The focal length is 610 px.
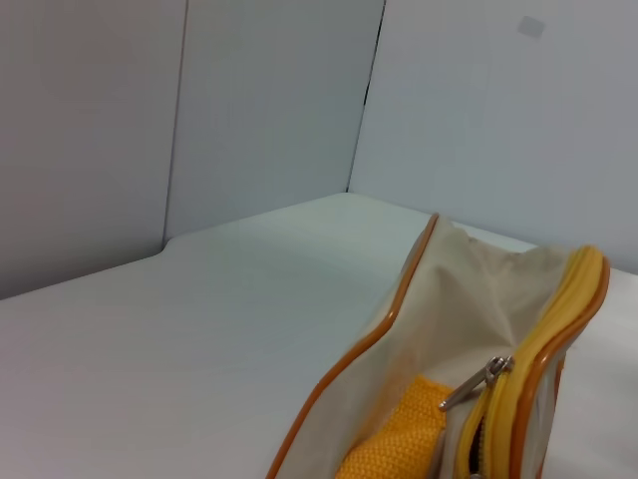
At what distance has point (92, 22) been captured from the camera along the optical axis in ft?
1.435

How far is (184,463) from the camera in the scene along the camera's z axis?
292 mm

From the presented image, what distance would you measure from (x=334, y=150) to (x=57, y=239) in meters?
0.465

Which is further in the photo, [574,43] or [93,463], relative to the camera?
[574,43]

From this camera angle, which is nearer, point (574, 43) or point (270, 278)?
point (270, 278)

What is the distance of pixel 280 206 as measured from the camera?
0.760 m

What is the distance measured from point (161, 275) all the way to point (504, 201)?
518 millimetres

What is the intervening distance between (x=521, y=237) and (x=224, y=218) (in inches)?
16.47

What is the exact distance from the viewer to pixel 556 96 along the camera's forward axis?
77.9cm

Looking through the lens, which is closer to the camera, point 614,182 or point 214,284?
point 214,284

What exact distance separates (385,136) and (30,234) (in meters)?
0.566

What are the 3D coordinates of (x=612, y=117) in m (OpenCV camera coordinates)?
(0.370, -0.154, 0.756)

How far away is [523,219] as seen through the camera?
32.51 inches

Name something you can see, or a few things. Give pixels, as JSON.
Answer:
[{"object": "orange strap handle", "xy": [399, 443]}]

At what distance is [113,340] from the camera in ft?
1.266

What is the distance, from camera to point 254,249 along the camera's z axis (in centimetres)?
60.0

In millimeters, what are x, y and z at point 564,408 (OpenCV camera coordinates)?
(169, 112, 411)

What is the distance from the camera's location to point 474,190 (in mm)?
848
